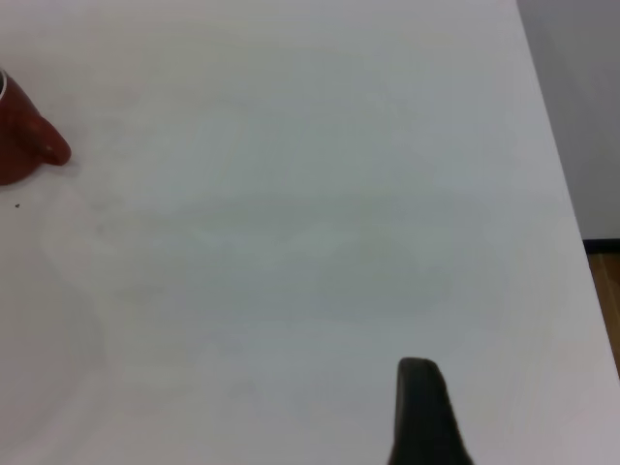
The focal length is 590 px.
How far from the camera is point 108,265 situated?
41.4 centimetres

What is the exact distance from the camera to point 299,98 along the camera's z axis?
19.36 inches

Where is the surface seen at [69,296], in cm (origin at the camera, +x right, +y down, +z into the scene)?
(-16.0, 4.0, 40.2)

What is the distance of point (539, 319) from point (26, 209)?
1.222 feet

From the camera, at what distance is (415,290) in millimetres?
415

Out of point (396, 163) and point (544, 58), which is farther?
point (544, 58)

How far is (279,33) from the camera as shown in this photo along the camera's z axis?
52.5cm

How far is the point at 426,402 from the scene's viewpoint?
10.4cm

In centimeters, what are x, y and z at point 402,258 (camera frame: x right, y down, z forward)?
(7.1, 1.5, 42.6)

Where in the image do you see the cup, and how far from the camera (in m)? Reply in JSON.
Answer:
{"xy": [20, 135], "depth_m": 0.405}

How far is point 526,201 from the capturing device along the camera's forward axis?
453 mm

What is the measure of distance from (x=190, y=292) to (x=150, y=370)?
0.058 m

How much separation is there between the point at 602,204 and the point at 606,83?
382 millimetres

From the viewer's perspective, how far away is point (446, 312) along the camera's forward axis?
40.8 centimetres

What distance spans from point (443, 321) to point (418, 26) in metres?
0.280

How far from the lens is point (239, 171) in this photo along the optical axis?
1.493ft

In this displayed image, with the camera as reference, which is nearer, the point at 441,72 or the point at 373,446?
the point at 373,446

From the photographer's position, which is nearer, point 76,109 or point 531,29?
point 76,109
